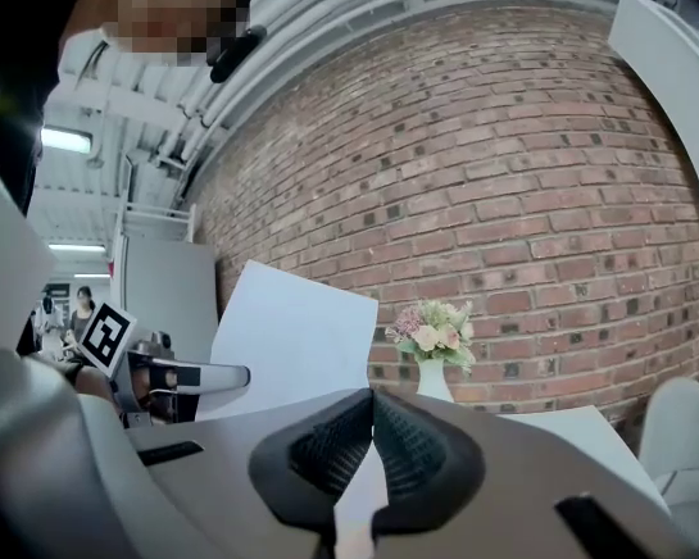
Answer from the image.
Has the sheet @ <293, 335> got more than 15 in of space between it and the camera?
No
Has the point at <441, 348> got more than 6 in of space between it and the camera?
Yes
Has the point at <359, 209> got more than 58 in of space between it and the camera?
No
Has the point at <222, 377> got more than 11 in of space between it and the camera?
No
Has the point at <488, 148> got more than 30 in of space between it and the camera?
No
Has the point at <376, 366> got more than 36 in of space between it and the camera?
No
